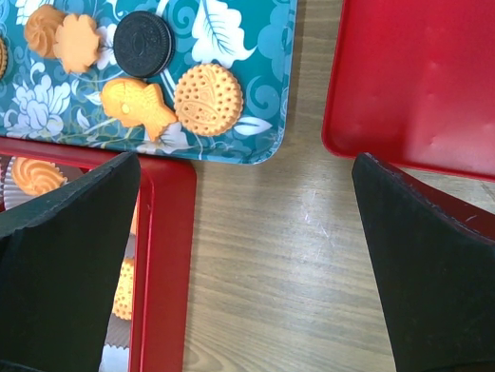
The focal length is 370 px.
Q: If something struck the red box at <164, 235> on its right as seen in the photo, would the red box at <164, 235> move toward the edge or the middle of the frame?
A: the edge
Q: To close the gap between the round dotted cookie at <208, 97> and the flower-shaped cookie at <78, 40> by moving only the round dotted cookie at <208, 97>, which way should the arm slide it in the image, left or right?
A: left
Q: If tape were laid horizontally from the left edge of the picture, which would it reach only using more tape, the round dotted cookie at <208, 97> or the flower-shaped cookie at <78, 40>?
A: the round dotted cookie
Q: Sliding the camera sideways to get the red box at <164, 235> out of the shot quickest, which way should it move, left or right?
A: right
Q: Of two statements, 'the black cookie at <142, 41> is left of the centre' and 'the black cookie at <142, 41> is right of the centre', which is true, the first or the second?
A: the first
